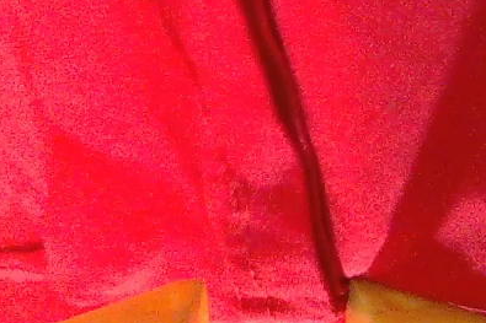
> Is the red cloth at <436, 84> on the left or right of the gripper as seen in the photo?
right
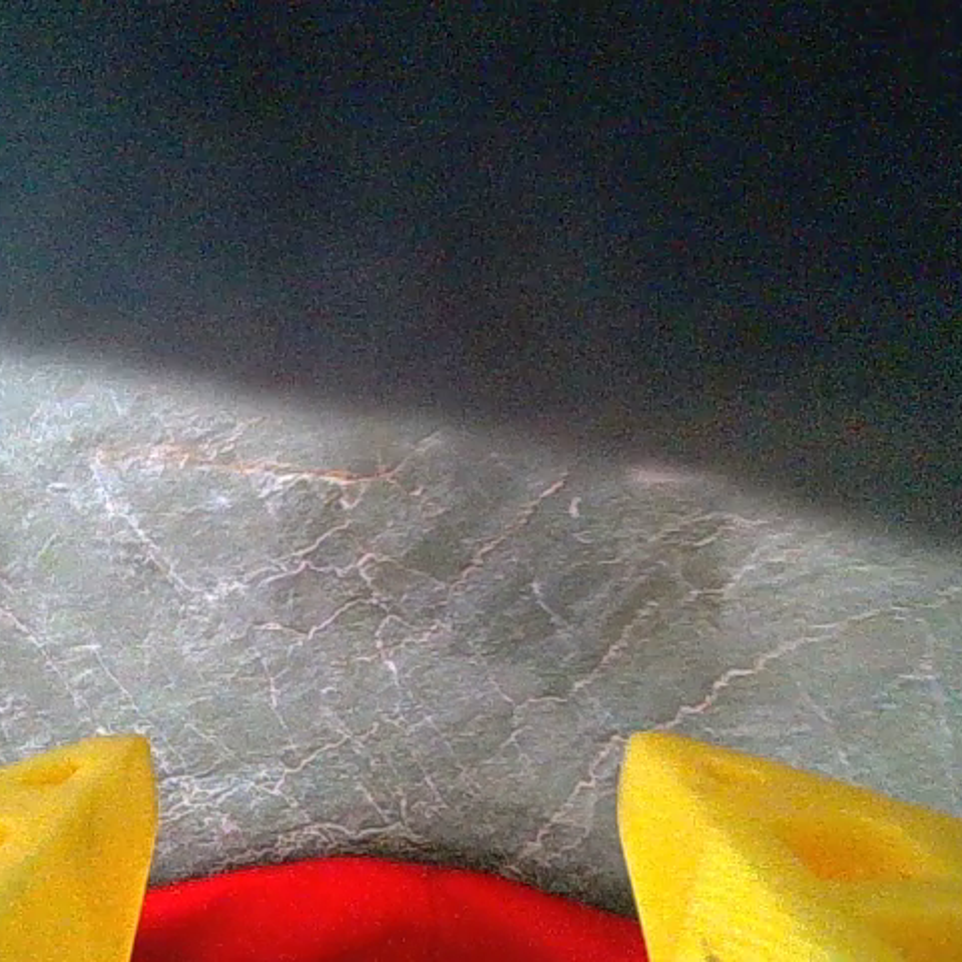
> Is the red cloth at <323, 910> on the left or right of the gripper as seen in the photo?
left
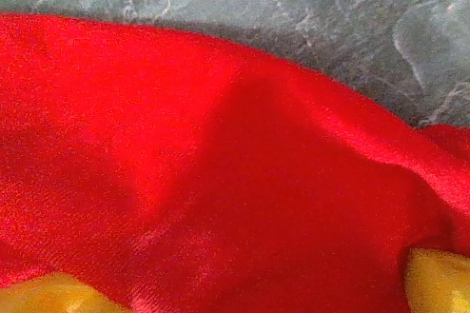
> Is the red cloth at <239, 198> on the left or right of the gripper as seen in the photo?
left
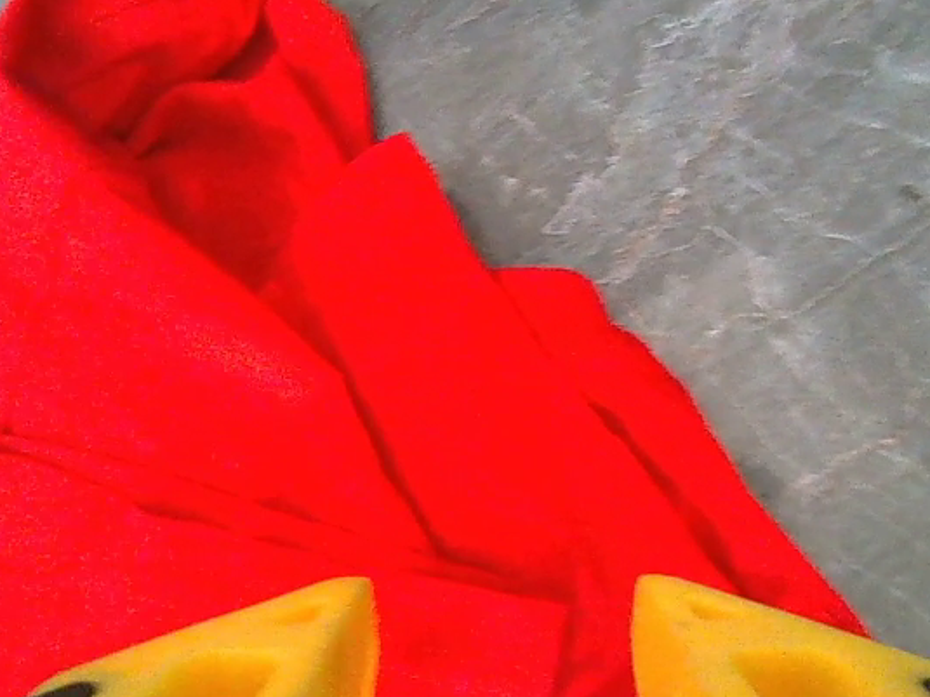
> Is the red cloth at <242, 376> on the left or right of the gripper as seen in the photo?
left
